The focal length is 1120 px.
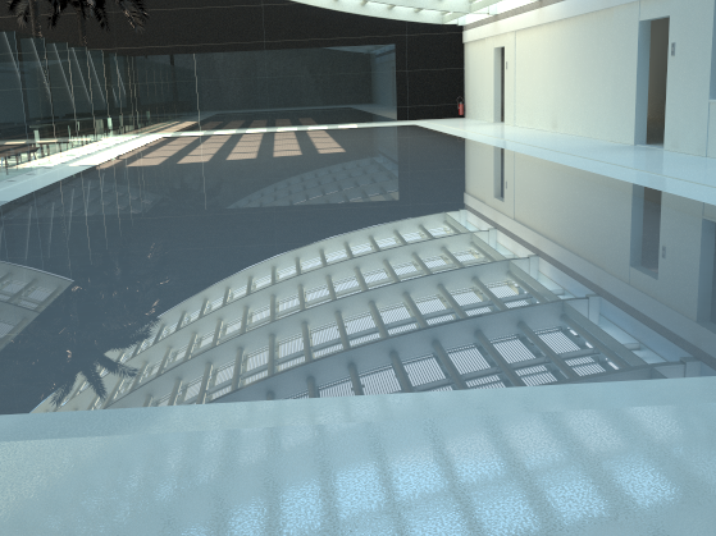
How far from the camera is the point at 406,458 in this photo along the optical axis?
4211 mm

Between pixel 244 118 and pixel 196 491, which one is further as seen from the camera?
pixel 244 118

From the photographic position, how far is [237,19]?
41746 mm

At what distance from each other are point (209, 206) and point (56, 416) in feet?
31.6

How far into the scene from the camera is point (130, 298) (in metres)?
8.17

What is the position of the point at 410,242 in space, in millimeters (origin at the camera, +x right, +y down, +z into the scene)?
(483, -222, 10503)

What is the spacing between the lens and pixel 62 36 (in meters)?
41.4

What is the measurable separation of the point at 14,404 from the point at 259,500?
6.72 feet

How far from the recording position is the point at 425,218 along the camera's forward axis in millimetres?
12350

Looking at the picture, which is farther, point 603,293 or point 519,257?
point 519,257

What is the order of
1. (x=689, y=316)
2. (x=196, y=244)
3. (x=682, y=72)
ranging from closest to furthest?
(x=689, y=316) < (x=196, y=244) < (x=682, y=72)

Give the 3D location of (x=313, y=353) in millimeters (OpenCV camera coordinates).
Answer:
(-249, 477, 6200)

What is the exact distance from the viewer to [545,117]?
98.5ft

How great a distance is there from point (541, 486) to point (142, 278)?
578 cm

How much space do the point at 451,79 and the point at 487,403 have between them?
3841cm

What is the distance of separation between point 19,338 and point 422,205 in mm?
7407

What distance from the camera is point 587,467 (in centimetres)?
404

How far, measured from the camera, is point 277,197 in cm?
1543

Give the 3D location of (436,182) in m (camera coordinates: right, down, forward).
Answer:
(1.13, -1.22, 16.71)

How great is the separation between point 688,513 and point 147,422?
7.95ft

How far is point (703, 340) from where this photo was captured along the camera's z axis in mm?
6144

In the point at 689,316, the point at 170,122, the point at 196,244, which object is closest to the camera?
the point at 689,316

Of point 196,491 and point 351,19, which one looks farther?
point 351,19
